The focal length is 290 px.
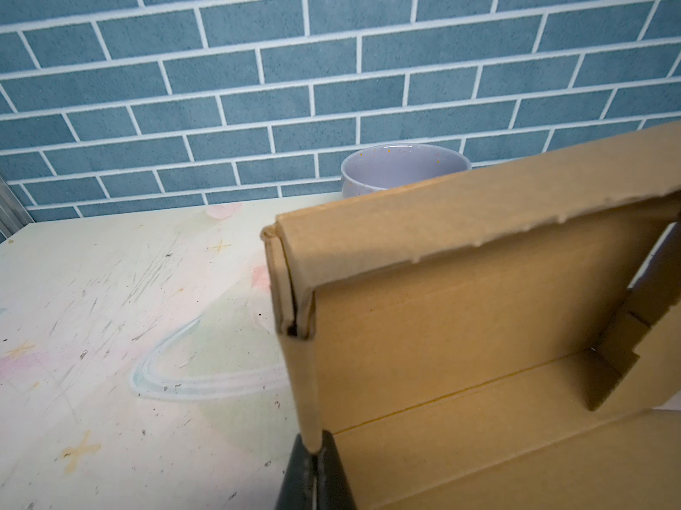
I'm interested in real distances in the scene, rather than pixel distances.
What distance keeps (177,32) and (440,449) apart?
475mm

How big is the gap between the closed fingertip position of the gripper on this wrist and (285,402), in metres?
0.107

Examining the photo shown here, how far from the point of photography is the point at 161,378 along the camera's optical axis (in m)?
0.200

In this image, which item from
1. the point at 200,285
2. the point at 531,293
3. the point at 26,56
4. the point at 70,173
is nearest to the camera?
the point at 531,293

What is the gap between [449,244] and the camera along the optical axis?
2.89 inches

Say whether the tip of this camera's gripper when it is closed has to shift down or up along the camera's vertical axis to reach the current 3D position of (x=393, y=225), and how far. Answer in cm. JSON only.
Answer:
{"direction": "up", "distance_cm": 6.5}

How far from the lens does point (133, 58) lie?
1.175 feet

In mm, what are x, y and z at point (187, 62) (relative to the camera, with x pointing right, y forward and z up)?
(-198, 368, 229)

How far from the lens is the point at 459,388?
0.170m

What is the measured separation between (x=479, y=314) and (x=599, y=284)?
6.7cm

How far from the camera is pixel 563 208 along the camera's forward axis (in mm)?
85

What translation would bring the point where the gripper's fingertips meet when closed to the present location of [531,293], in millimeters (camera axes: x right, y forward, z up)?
(99, 54, 41)

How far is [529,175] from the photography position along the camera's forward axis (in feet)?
0.325

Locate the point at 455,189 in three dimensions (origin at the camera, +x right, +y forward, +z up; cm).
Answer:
(3.4, 9.3, 1.8)

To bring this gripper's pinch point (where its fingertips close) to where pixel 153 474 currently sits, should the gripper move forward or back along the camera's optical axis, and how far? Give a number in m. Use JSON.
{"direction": "forward", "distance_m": 0.061}

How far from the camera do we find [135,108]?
1.267ft

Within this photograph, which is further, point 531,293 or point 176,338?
point 176,338

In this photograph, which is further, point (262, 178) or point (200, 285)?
point (262, 178)

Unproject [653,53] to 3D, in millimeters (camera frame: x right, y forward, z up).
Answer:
(393, 432, 237)

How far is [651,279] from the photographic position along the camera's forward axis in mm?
160

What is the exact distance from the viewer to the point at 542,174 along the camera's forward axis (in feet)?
0.324

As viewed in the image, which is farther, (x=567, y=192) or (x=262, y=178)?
(x=262, y=178)

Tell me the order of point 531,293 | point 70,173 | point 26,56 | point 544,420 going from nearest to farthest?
point 531,293 < point 544,420 < point 26,56 < point 70,173

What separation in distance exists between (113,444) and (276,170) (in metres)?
0.378

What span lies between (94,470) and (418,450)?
19.3cm

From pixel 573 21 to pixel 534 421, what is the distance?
451 mm
